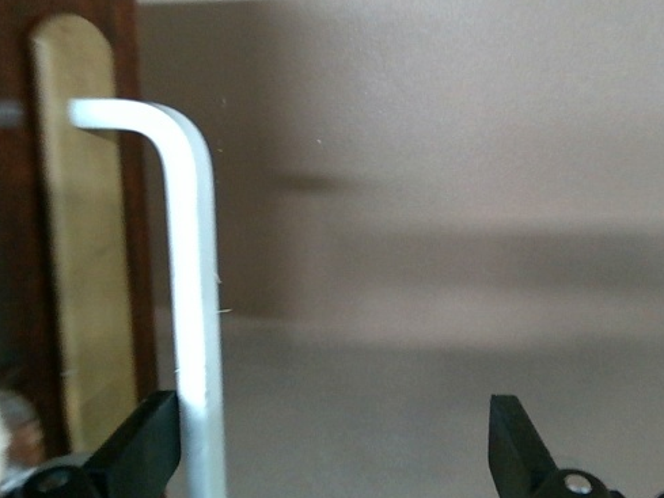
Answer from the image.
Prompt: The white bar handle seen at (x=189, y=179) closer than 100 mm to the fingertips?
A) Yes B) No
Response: A

